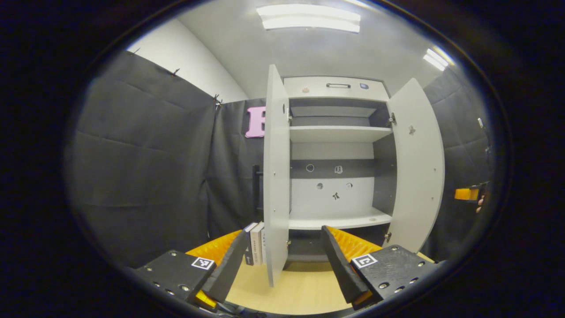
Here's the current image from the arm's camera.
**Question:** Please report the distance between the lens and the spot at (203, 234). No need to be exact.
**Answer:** Roughly 118 centimetres.

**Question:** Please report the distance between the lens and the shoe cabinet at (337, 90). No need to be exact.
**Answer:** Roughly 55 centimetres.

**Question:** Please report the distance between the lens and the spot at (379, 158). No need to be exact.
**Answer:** Roughly 67 centimetres.

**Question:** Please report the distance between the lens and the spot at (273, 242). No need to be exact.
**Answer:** Roughly 31 centimetres.

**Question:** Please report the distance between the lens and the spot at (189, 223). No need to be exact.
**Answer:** Roughly 107 centimetres.

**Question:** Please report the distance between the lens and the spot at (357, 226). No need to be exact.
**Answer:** Roughly 49 centimetres.

